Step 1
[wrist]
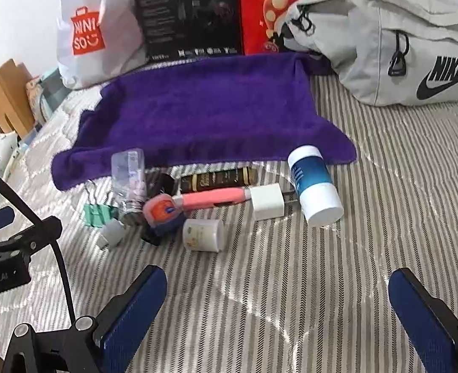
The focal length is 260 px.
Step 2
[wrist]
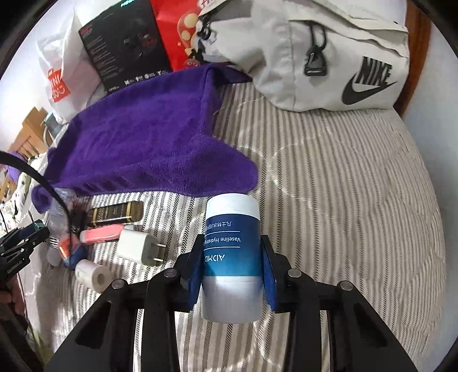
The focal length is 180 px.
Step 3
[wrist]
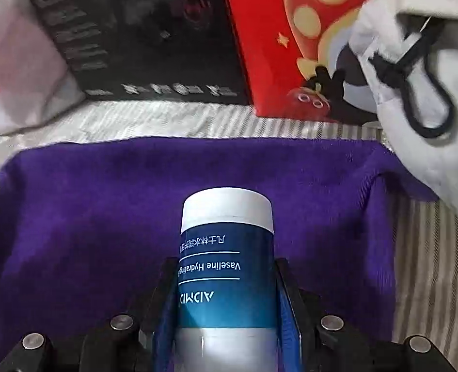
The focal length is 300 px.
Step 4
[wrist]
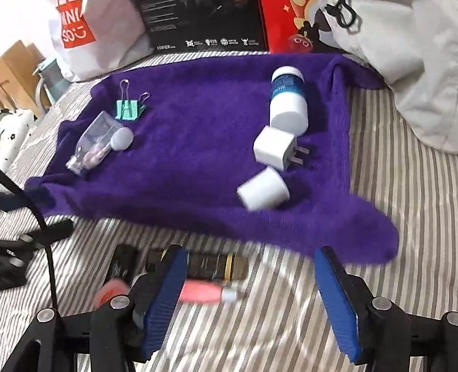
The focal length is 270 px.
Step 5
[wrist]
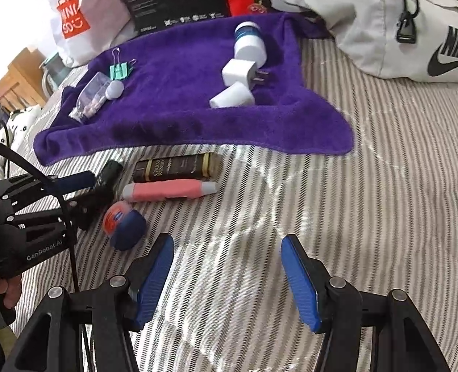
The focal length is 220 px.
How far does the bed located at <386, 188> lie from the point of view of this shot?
14.8 cm
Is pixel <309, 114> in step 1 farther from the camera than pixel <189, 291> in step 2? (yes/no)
Yes
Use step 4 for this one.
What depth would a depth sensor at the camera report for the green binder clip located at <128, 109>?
31.9 cm
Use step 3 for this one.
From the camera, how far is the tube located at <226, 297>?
8.6 cm
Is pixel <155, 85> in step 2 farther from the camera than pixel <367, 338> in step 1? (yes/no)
Yes
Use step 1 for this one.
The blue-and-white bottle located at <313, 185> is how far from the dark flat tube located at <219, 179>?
10.0 cm
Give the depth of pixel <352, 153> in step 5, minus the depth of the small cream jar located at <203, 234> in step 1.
-4.9 cm
